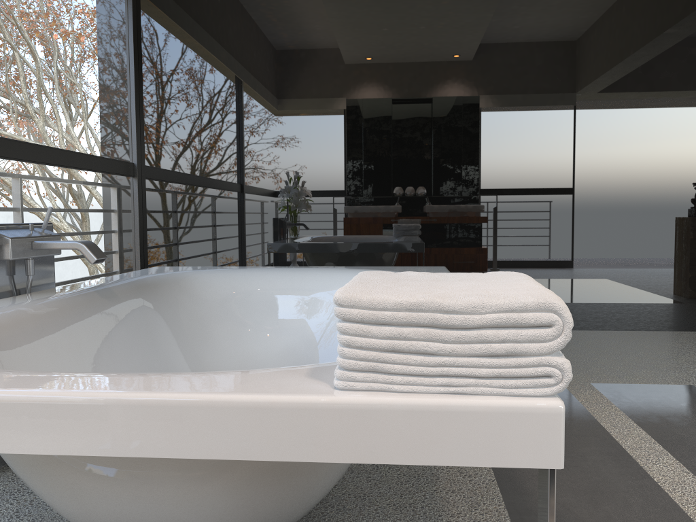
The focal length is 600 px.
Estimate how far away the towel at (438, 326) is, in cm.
91.6
